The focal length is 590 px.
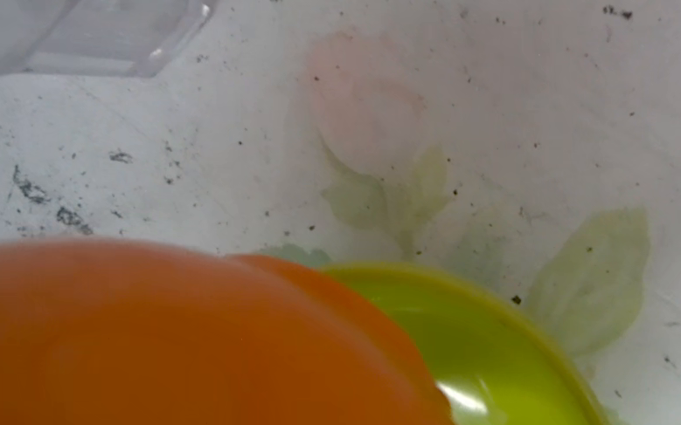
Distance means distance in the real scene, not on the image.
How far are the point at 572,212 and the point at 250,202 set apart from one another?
0.101 metres

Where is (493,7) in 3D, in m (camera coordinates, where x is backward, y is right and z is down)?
(-0.167, 0.045, -0.056)

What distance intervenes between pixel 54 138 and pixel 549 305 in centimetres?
16.6

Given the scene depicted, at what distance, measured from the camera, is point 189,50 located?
20.3cm

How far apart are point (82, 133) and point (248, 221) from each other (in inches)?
2.36

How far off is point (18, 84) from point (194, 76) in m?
0.059

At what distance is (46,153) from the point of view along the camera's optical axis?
223mm

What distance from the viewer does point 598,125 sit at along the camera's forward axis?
159 millimetres

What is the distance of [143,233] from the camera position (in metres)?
0.214

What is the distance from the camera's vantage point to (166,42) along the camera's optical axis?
0.198m

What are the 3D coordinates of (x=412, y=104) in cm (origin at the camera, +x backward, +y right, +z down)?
(-17.9, 2.3, -3.0)

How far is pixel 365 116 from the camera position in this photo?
0.605ft

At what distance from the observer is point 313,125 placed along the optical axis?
0.625ft

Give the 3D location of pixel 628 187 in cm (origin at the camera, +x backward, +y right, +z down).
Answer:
(-15.7, 8.4, -0.7)

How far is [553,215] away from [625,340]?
4.2 centimetres

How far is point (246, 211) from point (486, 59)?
0.287 ft

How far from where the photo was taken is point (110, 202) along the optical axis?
21.7 centimetres

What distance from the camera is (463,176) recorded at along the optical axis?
0.574 ft
